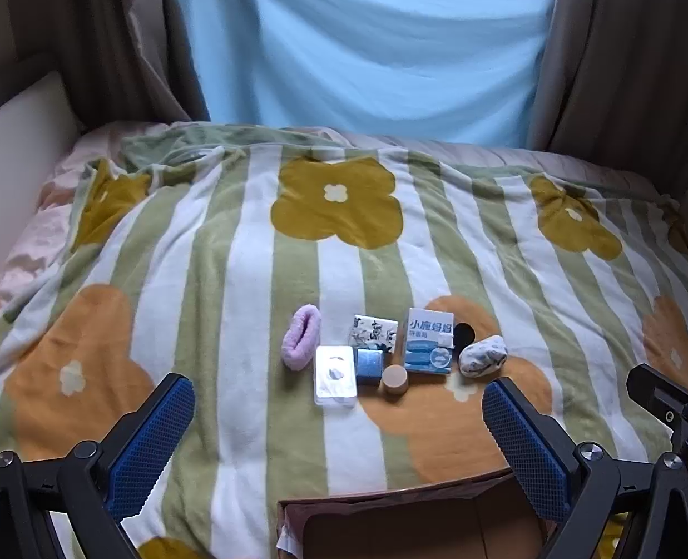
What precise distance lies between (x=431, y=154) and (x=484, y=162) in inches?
7.36

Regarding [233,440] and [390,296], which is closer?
[233,440]

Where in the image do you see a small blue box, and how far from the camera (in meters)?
[370,365], 0.451 meters

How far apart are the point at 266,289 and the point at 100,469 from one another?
45.4 centimetres

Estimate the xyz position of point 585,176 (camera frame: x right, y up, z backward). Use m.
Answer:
(0.745, 0.321, -0.820)

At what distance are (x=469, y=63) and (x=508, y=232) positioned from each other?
57.7 centimetres

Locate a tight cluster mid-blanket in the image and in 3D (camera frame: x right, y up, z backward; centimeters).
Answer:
(238,252), at (-17.1, 4.4, -53.5)

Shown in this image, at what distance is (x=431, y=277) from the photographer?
0.56 meters

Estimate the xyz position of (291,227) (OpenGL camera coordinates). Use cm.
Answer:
(-9.4, 9.4, -60.2)

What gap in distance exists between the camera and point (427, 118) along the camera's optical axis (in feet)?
3.28

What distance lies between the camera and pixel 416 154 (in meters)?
0.76

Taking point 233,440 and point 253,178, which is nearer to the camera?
point 233,440

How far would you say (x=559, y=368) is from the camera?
0.47 meters

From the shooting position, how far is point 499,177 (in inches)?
30.39

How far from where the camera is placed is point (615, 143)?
30.76 inches

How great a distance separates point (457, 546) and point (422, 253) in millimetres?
473

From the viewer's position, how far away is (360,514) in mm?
330

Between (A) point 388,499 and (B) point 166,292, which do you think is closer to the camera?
(A) point 388,499

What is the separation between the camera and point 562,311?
1.792 ft
